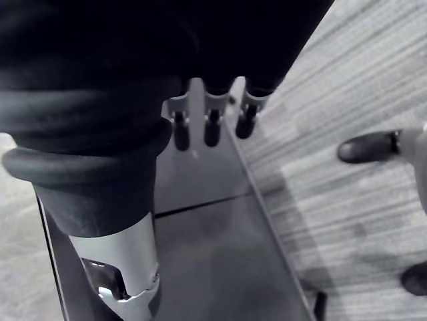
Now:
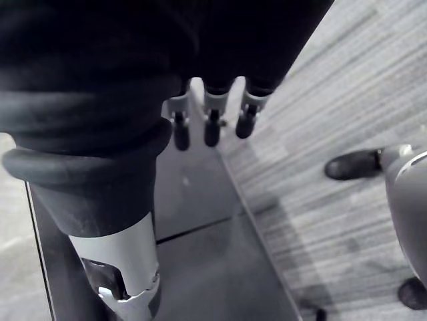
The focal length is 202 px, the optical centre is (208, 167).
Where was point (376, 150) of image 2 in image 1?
[393, 132]
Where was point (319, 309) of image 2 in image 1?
[320, 292]
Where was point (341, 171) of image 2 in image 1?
[354, 154]
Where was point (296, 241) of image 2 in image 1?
[301, 224]
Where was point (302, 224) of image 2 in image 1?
[308, 207]
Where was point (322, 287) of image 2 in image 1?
[324, 270]
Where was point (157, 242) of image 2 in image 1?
[164, 215]
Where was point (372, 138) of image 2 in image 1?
[390, 120]
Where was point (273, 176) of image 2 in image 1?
[281, 157]
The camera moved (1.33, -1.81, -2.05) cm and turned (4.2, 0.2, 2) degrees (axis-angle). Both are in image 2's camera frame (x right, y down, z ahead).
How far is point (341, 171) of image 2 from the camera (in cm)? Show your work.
Match in image 1: (354, 154)
Lens distortion: small
Without the rotation = (354, 154) rotated by (-4.2, -0.2, -2) degrees = (352, 164)
Parallax in x = 352 − 341 = 11 px
Pixels from centre = 352 − 208 = 144 px
Depth = (focal length × move right − pixels from centre × move ahead) ÷ parallax = (202 × 1.33 − 144 × (-2.05)) ÷ 11 = (268.66 − (-295.2)) ÷ 11 = 563.86 ÷ 11 = 51.3 cm
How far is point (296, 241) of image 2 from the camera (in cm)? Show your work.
Match in image 1: (301, 224)
Lens distortion: small
Without the rotation = (301, 224) rotated by (-4.2, -0.2, -2) degrees = (305, 237)
Parallax in x = 305 − 296 = 9 px, too small to triangulate
Depth ≈ 58.3 cm
